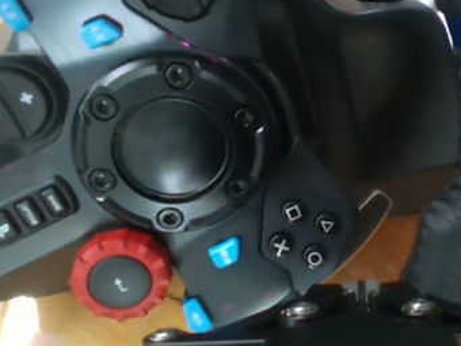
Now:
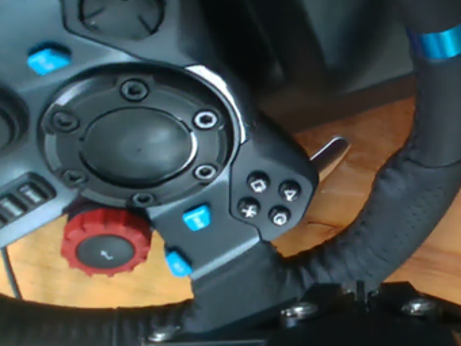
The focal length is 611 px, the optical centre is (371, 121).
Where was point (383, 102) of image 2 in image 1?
[396, 210]
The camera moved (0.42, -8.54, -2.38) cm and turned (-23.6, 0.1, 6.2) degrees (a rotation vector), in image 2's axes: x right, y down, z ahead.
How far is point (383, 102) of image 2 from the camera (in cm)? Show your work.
Same point in image 1: (396, 210)
Lens distortion: small
Corrected for the turn = (396, 210) rotated by (23.6, -0.1, -6.2) degrees = (391, -49)
Parallax in y = -49 − 102 = -151 px
Pixels from centre = -49 − 121 = -170 px
Depth = (focal length × move down − pixels from centre × move ahead) ÷ parallax = (611 × (-8.54) − (-170) × (-2.38)) ÷ (-151) = (-5217.94 − 404.6) ÷ (-151) = -5622.54 ÷ (-151) = 37.2 cm
